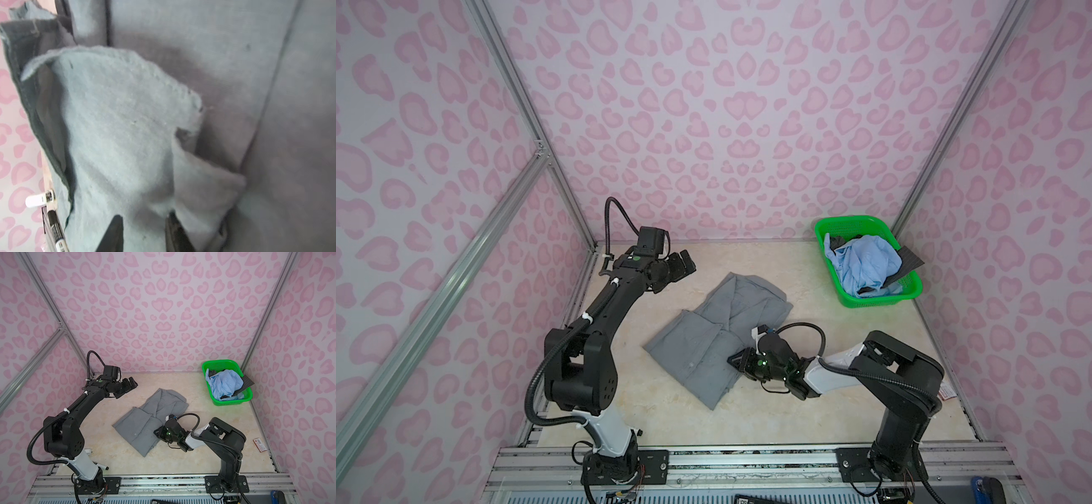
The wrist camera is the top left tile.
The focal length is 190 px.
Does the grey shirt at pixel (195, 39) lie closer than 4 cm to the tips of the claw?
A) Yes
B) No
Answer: B) No
